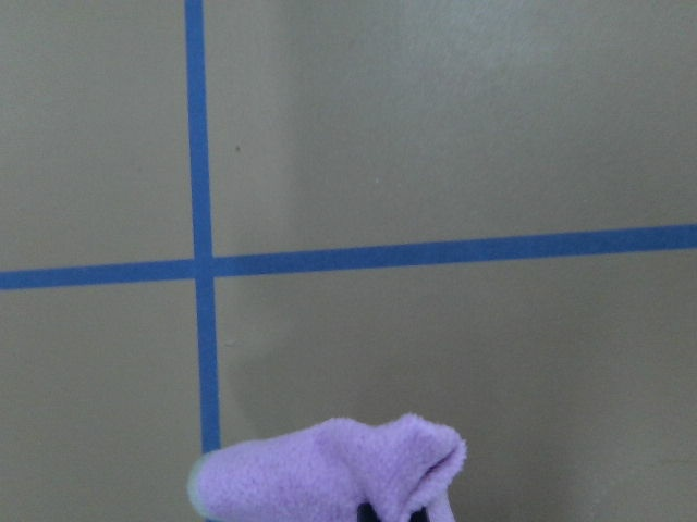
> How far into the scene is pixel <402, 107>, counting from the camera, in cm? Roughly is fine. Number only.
23
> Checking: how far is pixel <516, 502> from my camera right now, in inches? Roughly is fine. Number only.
9
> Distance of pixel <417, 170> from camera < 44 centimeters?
yes
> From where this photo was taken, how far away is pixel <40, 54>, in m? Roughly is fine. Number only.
0.27
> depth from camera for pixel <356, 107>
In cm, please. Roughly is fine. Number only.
24
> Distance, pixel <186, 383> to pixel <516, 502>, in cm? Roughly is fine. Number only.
16
